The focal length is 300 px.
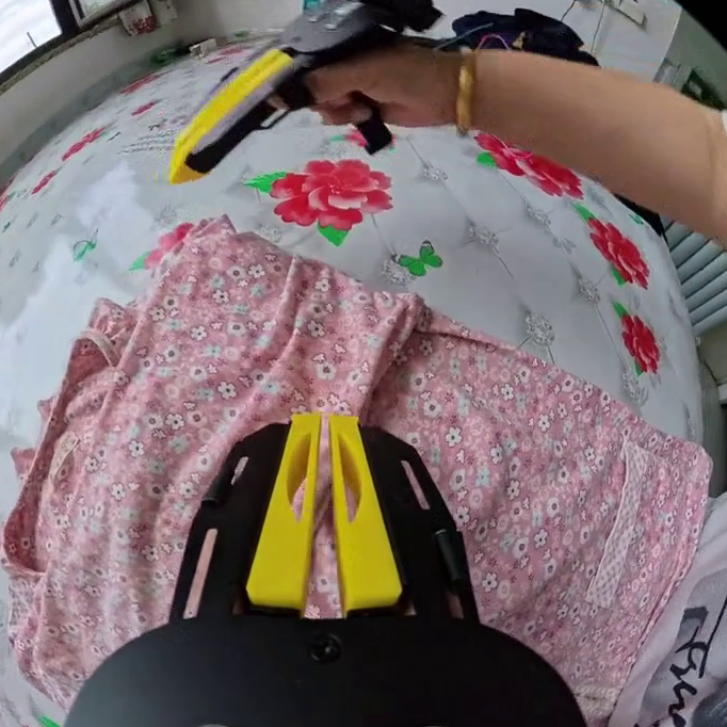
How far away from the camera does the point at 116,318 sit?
7.12 inches

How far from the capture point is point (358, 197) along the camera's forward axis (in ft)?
0.987

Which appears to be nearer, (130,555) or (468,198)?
(130,555)

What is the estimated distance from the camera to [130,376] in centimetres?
17.9

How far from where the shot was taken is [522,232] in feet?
1.013

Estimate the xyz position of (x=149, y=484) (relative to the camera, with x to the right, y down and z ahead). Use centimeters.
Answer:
(-14.4, 7.7, 15.8)

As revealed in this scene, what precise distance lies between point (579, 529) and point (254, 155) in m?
0.530

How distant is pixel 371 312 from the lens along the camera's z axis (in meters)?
0.209

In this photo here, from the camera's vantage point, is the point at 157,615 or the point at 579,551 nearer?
the point at 157,615

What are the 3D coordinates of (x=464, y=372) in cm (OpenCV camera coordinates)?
(7.5, 0.5, 22.0)

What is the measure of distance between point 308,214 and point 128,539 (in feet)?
1.055

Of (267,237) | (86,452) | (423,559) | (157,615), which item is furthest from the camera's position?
(267,237)

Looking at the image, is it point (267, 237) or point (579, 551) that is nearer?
point (579, 551)

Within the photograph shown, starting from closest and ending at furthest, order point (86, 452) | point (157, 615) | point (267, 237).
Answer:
point (157, 615)
point (86, 452)
point (267, 237)

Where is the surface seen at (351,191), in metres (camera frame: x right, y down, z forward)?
(-0.010, -0.189, 0.305)

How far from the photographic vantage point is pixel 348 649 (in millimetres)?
38

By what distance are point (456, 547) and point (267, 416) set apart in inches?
6.00

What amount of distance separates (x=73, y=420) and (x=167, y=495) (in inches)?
4.96

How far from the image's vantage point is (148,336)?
0.191m

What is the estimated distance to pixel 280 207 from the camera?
0.945ft

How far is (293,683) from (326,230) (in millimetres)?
306

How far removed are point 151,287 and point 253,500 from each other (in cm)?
21.7

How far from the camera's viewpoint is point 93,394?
183 millimetres
